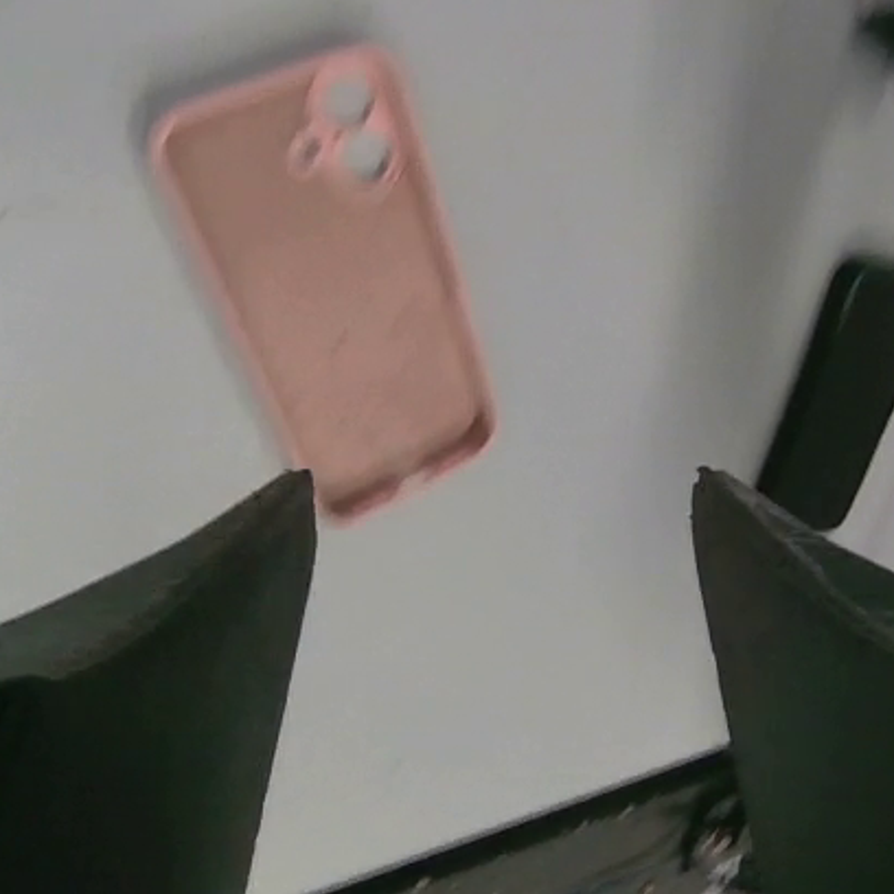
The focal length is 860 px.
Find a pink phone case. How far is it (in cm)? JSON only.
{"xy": [294, 172], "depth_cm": 25.4}
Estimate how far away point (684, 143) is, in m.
0.33
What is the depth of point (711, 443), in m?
0.40
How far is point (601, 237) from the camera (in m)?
0.32
